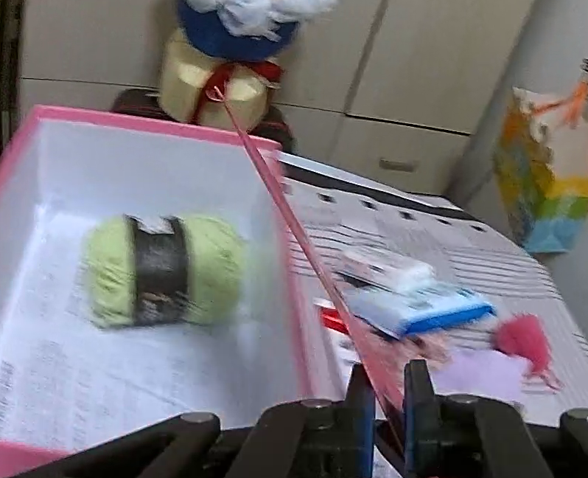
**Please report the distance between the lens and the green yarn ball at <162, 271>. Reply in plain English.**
Its depth is about 372 mm.

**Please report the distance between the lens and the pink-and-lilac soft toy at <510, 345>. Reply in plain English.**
Its depth is about 476 mm.

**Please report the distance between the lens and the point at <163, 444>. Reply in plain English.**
Its depth is about 88 mm.

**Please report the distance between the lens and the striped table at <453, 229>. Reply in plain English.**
Its depth is about 667 mm.

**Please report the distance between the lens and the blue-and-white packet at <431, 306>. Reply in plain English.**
Its depth is about 444 mm.

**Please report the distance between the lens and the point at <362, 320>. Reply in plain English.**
Its depth is about 451 mm.

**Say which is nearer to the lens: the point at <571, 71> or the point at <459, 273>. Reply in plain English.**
the point at <459, 273>

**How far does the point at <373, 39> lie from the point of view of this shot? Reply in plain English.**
It's about 1095 mm away.

